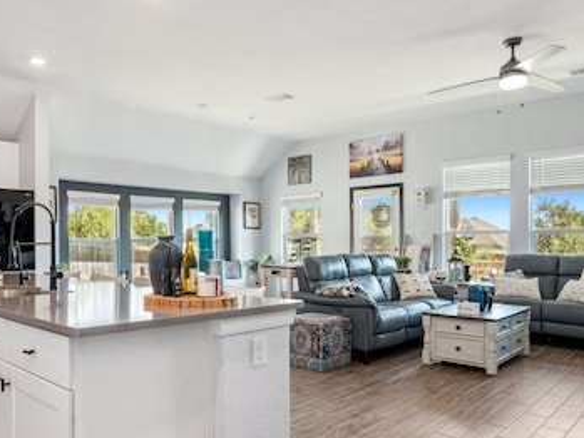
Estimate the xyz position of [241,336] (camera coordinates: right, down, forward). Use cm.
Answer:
(-22, 50, 215)

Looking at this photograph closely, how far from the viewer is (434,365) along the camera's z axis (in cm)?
518

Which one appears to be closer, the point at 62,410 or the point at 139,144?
the point at 62,410

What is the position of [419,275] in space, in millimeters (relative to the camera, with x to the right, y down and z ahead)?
(1621, 749, 7084)

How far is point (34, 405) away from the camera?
179 cm

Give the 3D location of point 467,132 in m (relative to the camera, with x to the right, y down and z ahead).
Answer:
(2.46, -1.22, 7.98)

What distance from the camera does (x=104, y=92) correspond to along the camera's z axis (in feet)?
19.8

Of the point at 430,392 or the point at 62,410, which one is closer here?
the point at 62,410

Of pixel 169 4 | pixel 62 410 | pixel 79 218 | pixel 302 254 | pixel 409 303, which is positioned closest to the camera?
pixel 62 410

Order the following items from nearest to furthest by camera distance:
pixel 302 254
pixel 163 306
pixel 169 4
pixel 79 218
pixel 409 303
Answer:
pixel 163 306
pixel 169 4
pixel 409 303
pixel 79 218
pixel 302 254

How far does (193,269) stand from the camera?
7.69ft

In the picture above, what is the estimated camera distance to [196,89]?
6098 mm

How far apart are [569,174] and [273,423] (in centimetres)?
628

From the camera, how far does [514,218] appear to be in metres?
7.58

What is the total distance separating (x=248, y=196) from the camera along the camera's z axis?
1003 cm

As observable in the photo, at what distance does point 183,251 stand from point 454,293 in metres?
5.23

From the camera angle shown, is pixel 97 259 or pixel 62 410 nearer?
pixel 62 410

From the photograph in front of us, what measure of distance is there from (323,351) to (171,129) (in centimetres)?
439

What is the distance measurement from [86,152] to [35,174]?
5.43ft

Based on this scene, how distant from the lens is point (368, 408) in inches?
148

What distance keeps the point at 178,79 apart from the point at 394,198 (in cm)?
427

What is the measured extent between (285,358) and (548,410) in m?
2.49

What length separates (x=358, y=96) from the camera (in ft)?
22.3
